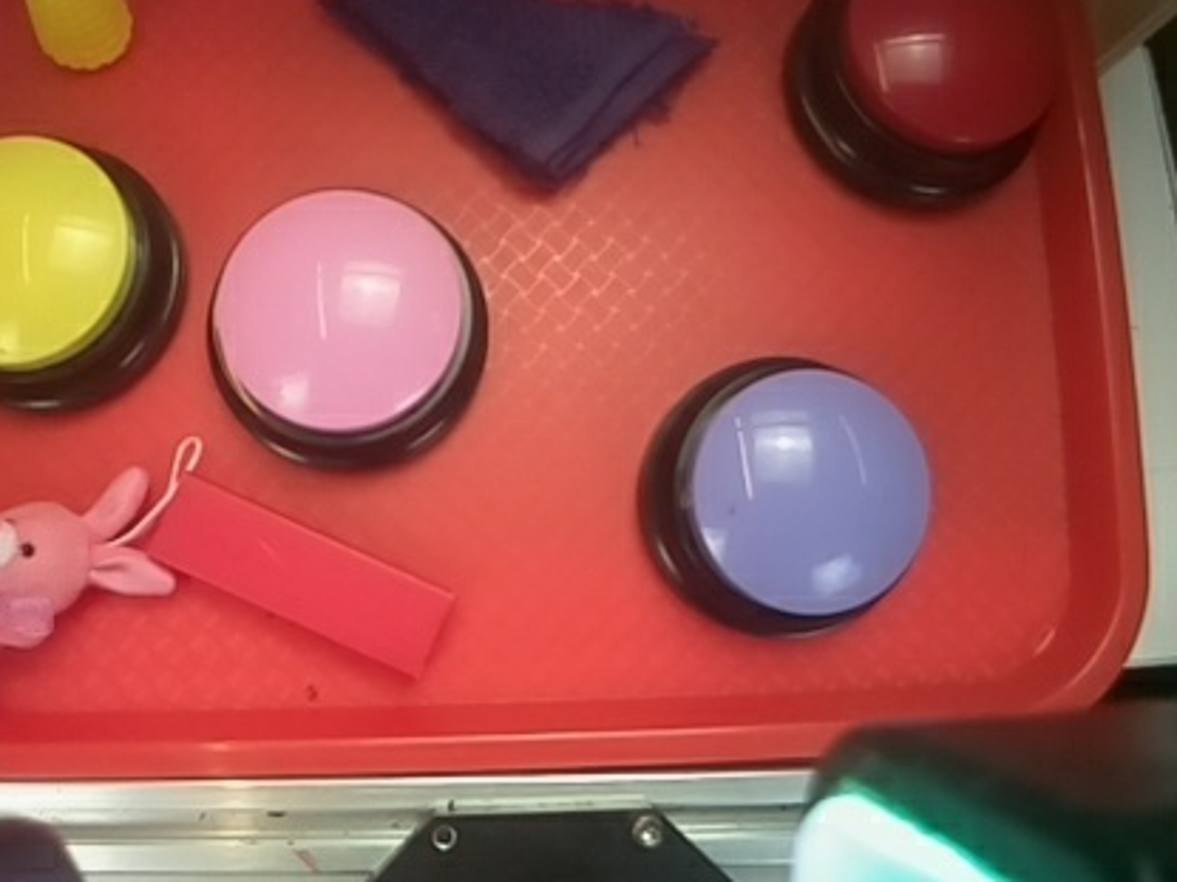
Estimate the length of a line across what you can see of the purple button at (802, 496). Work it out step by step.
Actual size: about 8.7 cm
Edge pixels: (645, 496), (928, 496)
Size in the image = 928 - 645 = 283 px
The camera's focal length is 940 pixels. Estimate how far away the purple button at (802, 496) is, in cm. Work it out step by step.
Depth = focal length * actual size / size in the image = 940 * 8.7 / 283 = 28.9 cm
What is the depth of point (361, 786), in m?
0.309
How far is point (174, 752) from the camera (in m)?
0.301
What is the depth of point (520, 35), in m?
0.324
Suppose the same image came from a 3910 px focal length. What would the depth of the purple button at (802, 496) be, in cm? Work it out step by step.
Depth = focal length * actual size / size in the image = 3910 * 8.7 / 283 = 120.2 cm
